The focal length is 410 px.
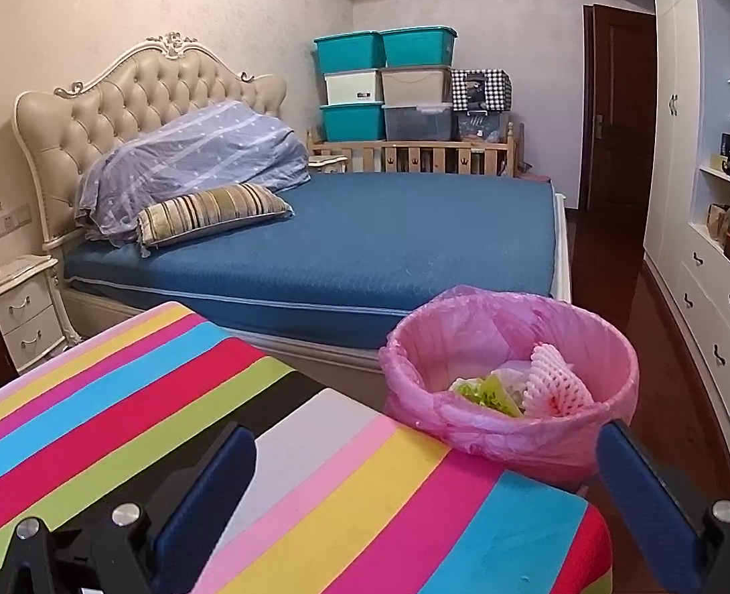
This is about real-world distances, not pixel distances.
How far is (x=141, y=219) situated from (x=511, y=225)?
1274mm

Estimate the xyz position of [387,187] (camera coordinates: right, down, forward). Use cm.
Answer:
(9.8, -51.8, 191.3)

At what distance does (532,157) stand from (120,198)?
3.474 metres

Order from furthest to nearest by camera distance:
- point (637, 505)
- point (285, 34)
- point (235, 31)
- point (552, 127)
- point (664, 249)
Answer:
point (552, 127)
point (285, 34)
point (235, 31)
point (664, 249)
point (637, 505)

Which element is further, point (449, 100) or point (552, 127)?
point (552, 127)

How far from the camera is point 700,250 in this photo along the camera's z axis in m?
1.360

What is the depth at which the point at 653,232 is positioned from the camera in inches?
84.95

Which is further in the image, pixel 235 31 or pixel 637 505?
pixel 235 31

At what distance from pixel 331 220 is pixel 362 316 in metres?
0.563

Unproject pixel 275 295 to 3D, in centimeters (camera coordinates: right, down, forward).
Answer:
(-22.3, -0.3, 101.6)

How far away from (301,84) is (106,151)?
200.1 centimetres

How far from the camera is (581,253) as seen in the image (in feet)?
8.830

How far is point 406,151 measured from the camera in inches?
126.37

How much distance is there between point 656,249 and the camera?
2085mm

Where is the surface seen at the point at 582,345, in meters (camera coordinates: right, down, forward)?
(0.234, 0.052, 0.400)

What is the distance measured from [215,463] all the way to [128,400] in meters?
0.336

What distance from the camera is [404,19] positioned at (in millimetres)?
3551

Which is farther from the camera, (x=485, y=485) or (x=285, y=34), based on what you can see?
(x=285, y=34)

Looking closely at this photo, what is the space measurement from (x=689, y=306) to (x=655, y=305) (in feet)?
1.585

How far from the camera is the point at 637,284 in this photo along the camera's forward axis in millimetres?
2152

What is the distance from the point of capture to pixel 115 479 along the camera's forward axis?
26.2 centimetres

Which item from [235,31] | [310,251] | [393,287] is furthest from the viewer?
[235,31]

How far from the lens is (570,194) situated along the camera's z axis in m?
3.524
